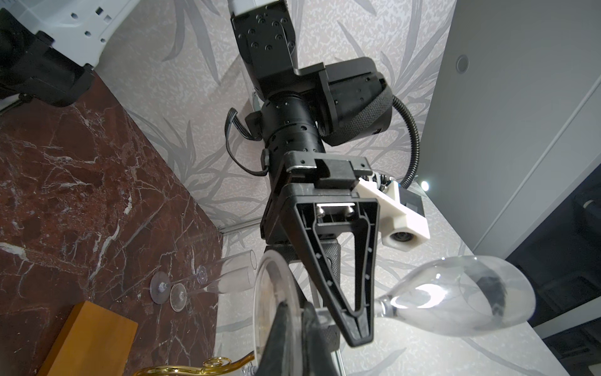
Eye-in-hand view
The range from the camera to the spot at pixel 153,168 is 615 millimetres.
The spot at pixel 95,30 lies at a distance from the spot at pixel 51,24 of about 40 millimetres.
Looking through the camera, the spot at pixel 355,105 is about 199 millimetres away.
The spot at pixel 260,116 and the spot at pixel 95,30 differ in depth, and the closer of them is the spot at pixel 260,116.
